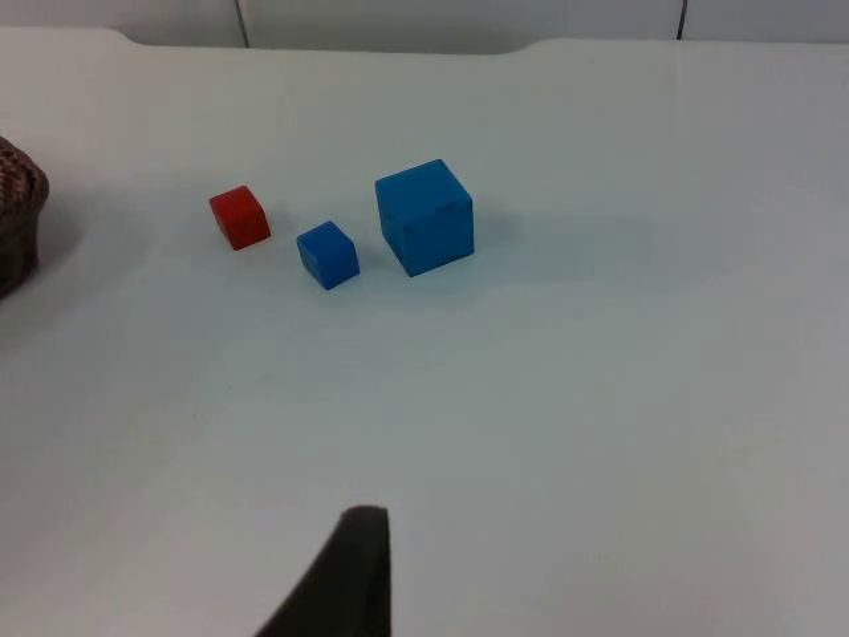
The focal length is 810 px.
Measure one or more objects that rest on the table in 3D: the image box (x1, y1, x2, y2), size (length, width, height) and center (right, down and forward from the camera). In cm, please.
small blue cube: [375, 159, 474, 276], [5.3, 4.8, 5.0], [-0.1, -6.4, 54.5] cm
small blue cube: [297, 222, 359, 289], [3.0, 2.9, 2.9], [-6.5, -4.0, 54.4] cm

